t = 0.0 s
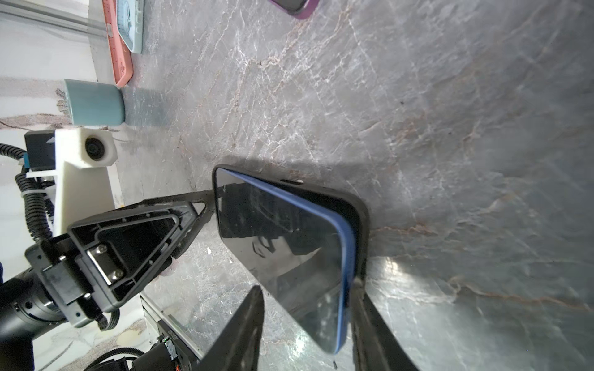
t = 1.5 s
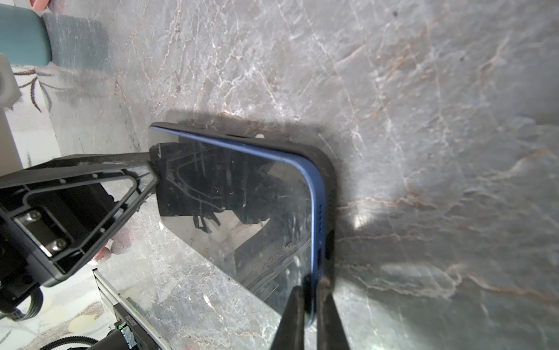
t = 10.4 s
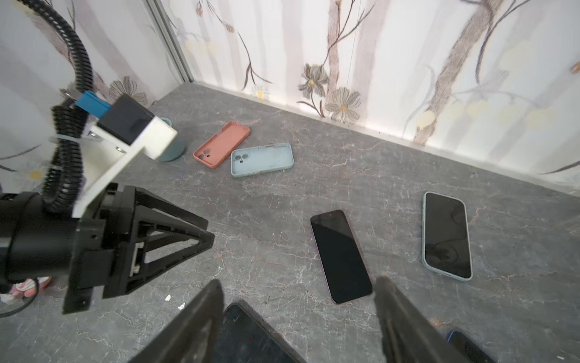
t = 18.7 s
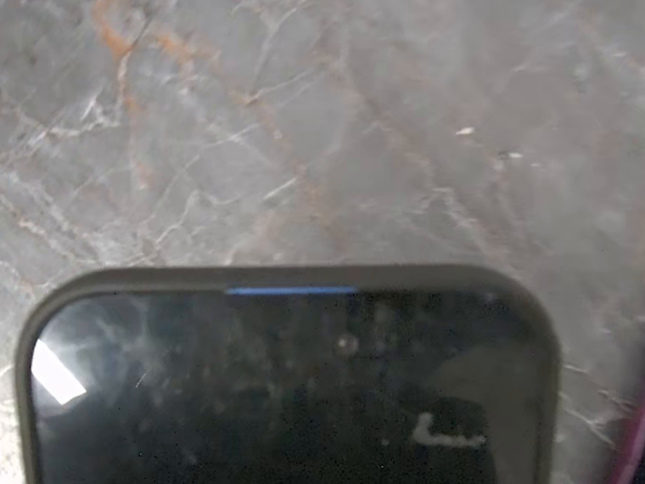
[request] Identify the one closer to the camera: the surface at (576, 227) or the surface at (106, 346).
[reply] the surface at (106, 346)
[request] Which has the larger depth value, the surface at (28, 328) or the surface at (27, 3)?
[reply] the surface at (27, 3)
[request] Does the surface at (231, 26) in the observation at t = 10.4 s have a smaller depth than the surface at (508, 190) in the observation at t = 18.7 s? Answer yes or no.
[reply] no
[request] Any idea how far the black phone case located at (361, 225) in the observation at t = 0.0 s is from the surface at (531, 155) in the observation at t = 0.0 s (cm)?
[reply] 6.7 centimeters
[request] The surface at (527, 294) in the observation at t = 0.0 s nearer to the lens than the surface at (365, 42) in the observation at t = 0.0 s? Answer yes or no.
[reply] yes
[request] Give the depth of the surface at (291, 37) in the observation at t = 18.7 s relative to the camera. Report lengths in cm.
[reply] 17.4 centimeters
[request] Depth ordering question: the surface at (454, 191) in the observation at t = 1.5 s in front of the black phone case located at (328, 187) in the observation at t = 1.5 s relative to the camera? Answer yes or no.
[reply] yes
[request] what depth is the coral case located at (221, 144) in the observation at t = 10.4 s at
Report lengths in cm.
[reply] 54.0 centimeters
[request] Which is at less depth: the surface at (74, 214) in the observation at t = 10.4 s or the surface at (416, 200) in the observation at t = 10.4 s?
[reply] the surface at (74, 214) in the observation at t = 10.4 s
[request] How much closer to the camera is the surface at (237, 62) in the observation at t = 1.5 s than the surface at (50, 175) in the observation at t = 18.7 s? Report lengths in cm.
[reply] 4.5 centimeters
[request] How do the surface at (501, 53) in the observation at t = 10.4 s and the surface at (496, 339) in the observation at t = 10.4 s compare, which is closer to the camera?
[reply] the surface at (496, 339) in the observation at t = 10.4 s
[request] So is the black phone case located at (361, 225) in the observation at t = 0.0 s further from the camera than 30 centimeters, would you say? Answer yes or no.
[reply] no
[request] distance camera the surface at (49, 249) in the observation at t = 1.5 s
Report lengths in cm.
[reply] 16.3 centimeters
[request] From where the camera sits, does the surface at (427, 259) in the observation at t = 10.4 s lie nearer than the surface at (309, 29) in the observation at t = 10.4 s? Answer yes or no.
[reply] yes
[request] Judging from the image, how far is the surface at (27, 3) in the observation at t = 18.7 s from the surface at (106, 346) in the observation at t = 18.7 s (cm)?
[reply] 13.2 centimeters
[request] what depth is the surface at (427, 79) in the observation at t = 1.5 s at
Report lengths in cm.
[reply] 6.3 centimeters
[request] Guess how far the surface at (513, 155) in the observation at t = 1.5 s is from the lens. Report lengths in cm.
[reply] 5.3 centimeters
